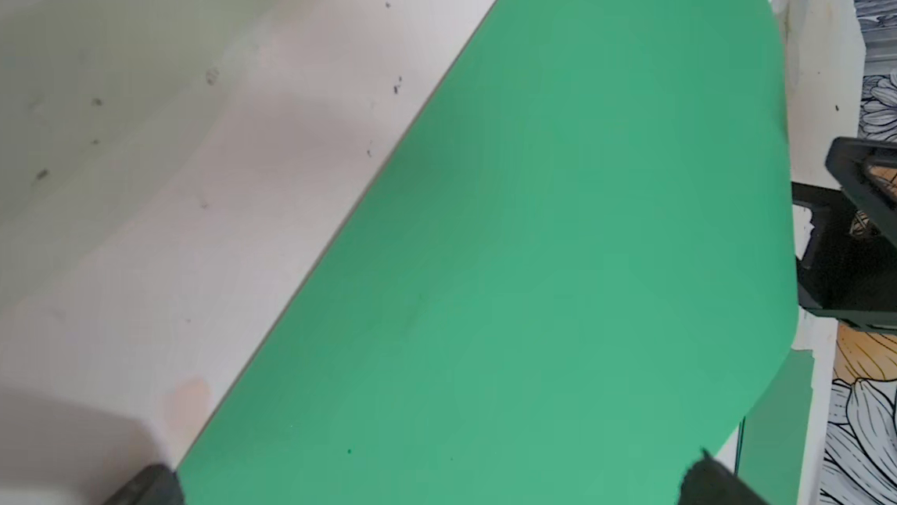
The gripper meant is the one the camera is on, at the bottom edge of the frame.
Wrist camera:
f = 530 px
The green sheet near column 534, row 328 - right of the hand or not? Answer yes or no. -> yes
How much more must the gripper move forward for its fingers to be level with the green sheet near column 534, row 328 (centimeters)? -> 7.4 centimeters
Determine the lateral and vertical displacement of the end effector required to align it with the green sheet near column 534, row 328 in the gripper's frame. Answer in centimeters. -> 3.2 centimeters right, 2.5 centimeters down
